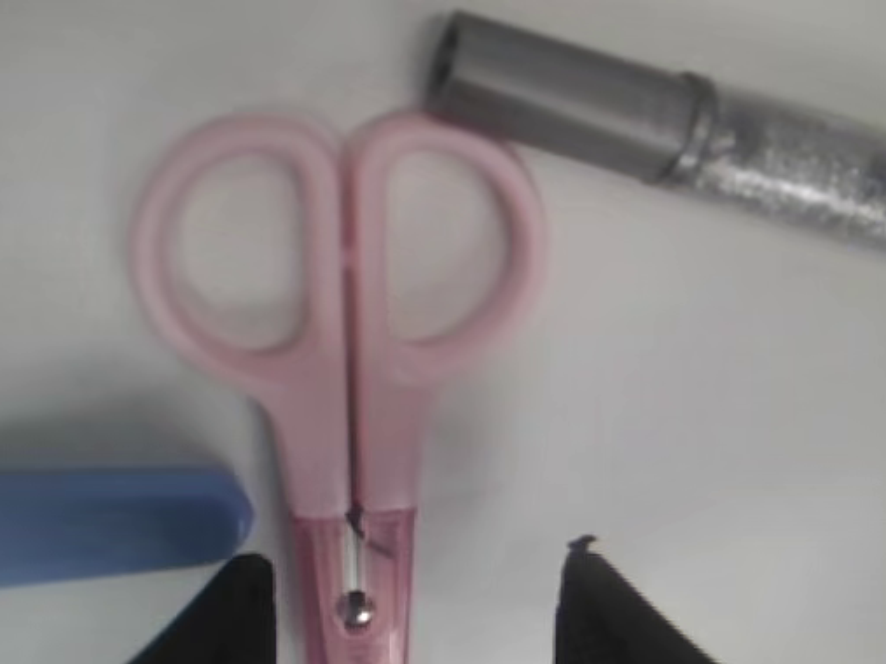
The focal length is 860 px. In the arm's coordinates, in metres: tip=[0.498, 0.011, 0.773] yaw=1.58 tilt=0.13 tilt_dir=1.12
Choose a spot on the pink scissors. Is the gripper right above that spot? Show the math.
Pink scissors: pixel (357, 402)
Where the gripper would land: (405, 560)
Gap right in the picture ≈ -0.007 m
Gap up in the picture ≈ 0.027 m
Picture right, in the arm's axes = (cos(yaw), sin(yaw)) = (cos(1.58), sin(1.58)) = (-0.009, 1.000)
Picture up, in the arm's axes = (-sin(yaw), cos(yaw)) = (-1.000, -0.009)
Move = gap right × picture right + gap up × picture up = -0.007 × (-0.009, 1.000) + 0.027 × (-1.000, -0.009) = (-0.027, -0.007) m
New position = tip + move = (0.498, 0.011) + (-0.027, -0.007) = (0.471, 0.004) m
Distance to move = √((-0.027)² + (-0.007)²) = 0.028 m
Lined up (within 0.02 m)? 0.028 ≥ 0.02, so no
